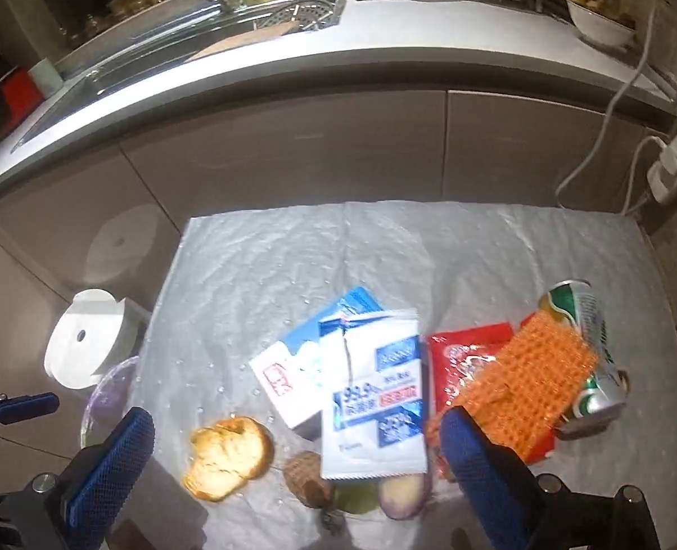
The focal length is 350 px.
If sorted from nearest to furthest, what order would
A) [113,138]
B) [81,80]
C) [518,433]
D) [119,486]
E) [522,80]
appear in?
[119,486], [518,433], [522,80], [113,138], [81,80]

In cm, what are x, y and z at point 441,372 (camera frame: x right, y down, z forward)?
(8.3, 7.5, 25.9)

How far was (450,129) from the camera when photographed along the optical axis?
0.377 metres

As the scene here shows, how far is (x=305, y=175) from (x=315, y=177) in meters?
0.014

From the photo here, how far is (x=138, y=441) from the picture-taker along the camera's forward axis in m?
0.086

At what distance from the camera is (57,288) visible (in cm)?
75.0

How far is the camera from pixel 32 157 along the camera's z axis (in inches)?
15.42

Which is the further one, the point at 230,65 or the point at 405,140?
the point at 405,140

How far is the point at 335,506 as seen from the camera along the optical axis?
20.6 centimetres

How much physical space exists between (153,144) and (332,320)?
375mm

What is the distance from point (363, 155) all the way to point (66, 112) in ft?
2.625

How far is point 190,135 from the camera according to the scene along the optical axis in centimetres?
40.7

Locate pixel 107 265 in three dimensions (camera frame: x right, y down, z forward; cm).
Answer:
(-52.9, -3.6, 67.6)

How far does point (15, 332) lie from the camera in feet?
1.927

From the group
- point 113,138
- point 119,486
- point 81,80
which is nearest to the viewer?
point 119,486

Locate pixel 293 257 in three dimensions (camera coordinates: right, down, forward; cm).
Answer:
(-4.6, -1.8, 35.1)

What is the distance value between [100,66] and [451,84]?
95.2cm

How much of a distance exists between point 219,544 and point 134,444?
0.198 m

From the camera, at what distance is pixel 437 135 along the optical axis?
388 mm

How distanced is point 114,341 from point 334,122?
0.663 m

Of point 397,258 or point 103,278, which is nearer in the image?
point 397,258

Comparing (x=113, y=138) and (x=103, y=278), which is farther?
(x=103, y=278)

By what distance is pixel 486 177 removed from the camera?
0.428 metres
